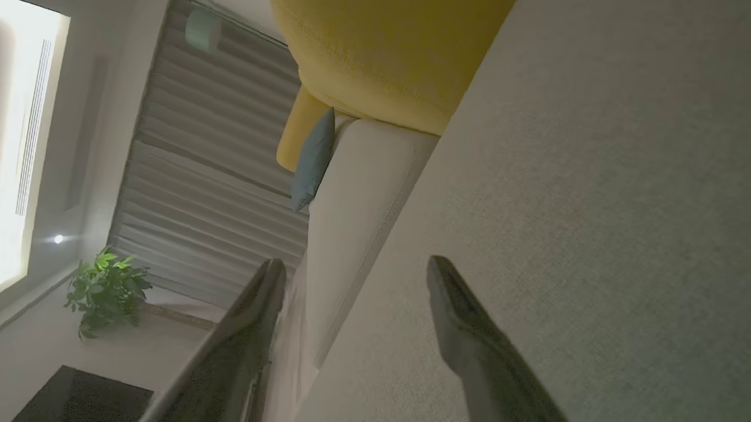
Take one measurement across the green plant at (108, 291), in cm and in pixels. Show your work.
Real span ≈ 76.4 cm
Endpoints: (91, 338), (121, 258)
Span in the image = √((121 - 91)² + (338 - 258)²) = 85 px
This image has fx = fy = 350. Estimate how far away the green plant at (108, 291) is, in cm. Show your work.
Distance = focal length × real span / span in the image = 350 × 76.4 / 85 = 314.6 cm
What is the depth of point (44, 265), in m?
3.384
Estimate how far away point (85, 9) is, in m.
2.605
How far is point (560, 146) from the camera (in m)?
0.222
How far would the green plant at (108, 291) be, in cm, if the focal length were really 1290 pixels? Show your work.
Distance = focal length × real span / span in the image = 1290 × 76.4 / 85 = 1159.5 cm
